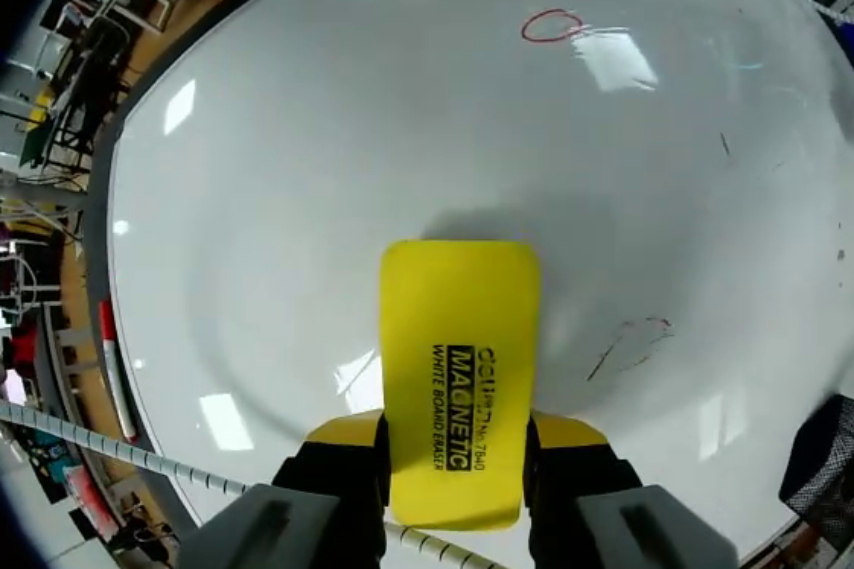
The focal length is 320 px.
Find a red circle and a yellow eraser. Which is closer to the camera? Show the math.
Red circle: pixel (565, 34), depth ~ 11.8 cm
Yellow eraser: pixel (460, 300), depth ~ 9.8 cm
Comparison: 9.8 < 11.8
Answer: yellow eraser
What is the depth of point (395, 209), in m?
0.13
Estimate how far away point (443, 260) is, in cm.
9.9
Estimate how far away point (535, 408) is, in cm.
12.2
